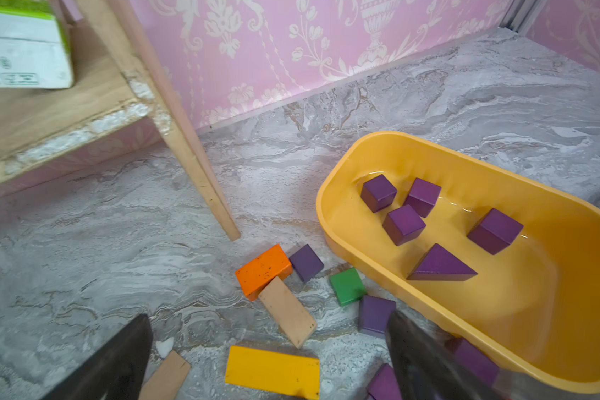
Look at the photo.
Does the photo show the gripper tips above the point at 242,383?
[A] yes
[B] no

[A]

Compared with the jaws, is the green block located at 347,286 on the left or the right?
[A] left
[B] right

[B]

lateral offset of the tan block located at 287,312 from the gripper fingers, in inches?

Right 0.7in.

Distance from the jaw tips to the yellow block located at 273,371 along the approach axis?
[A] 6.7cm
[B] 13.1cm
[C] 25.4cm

[A]

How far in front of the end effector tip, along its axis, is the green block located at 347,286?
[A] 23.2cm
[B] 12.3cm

[B]

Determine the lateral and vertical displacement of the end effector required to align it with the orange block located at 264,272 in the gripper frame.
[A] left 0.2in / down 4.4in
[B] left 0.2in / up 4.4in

[A]

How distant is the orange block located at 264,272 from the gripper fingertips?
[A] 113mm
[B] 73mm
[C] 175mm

[C]

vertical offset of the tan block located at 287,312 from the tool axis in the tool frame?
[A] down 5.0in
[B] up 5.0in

[A]

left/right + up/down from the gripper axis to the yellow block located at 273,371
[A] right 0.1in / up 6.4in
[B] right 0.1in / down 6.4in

[B]

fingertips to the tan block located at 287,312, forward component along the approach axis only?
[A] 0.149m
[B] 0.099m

[B]

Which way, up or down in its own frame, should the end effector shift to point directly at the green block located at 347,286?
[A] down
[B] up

[A]

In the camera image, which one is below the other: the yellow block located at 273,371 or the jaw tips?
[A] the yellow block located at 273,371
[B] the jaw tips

[A]

